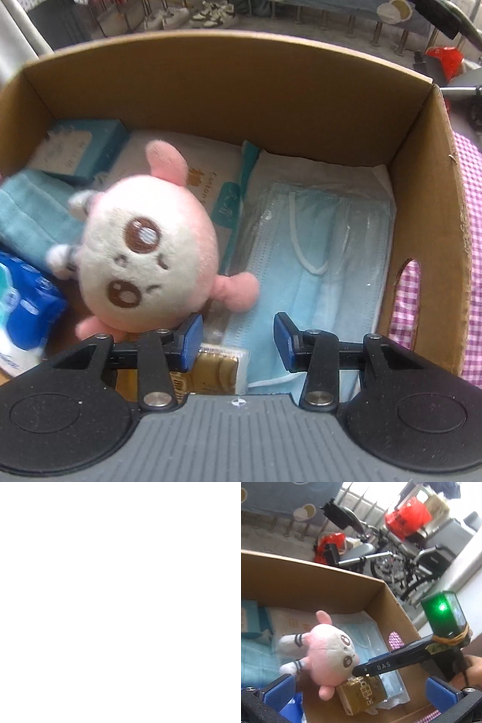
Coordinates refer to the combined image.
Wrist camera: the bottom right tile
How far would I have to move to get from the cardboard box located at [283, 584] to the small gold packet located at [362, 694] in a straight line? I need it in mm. Close to 220 mm.
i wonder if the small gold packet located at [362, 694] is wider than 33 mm yep
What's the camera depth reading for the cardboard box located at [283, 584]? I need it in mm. Estimated at 326 mm.
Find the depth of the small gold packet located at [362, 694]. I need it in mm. It's 293 mm away.
